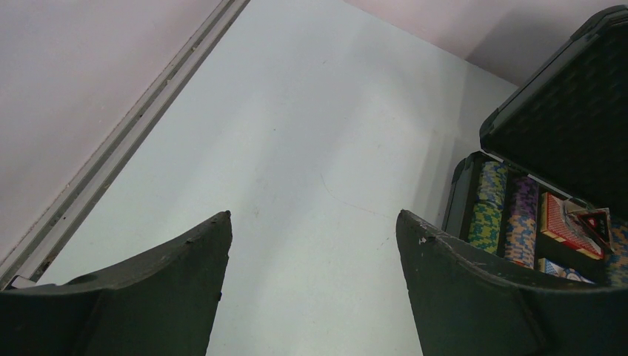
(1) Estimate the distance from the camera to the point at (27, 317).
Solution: The image puts the point at (27, 317) at a depth of 47 millimeters.
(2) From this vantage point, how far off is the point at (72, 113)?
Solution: Seen from the camera, the point at (72, 113) lies at a depth of 357 millimeters.
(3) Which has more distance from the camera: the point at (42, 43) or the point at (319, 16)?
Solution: In this photo, of the point at (319, 16) and the point at (42, 43), the more distant one is the point at (319, 16).
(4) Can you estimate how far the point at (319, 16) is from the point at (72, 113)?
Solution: The segment joining the point at (72, 113) and the point at (319, 16) has a length of 424 millimeters.
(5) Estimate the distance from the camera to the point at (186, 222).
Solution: Looking through the camera, the point at (186, 222) is about 379 millimeters away.
